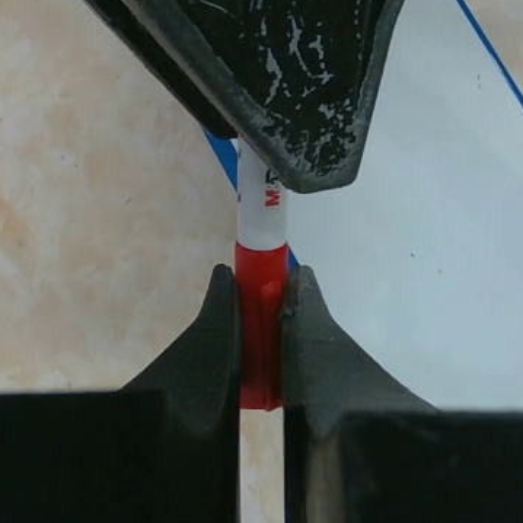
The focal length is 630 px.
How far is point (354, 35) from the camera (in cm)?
8.8
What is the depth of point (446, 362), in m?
0.232
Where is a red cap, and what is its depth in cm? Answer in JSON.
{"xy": [261, 353], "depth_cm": 12.5}
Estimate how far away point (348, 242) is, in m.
0.227
